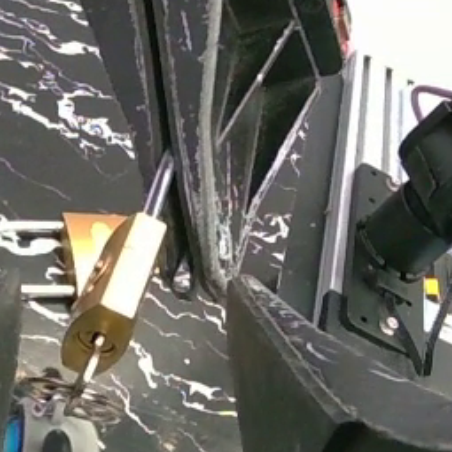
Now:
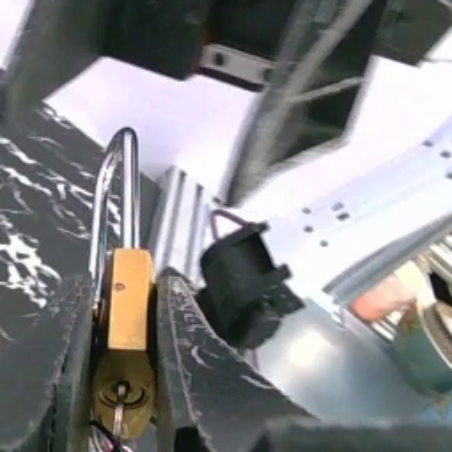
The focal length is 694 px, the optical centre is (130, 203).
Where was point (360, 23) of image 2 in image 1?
moved
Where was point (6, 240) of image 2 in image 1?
hidden
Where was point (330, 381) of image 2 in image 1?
out of view
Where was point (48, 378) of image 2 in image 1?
on the gripper
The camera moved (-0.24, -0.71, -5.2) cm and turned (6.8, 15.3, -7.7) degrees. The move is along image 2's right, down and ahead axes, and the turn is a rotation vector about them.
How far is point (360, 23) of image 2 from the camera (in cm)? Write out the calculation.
Same point in image 1: it moved, so can't triangulate
Depth ~ 23.0 cm
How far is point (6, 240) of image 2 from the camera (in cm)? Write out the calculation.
Same point in image 1: hidden, so can't triangulate
Depth ~ 61.8 cm
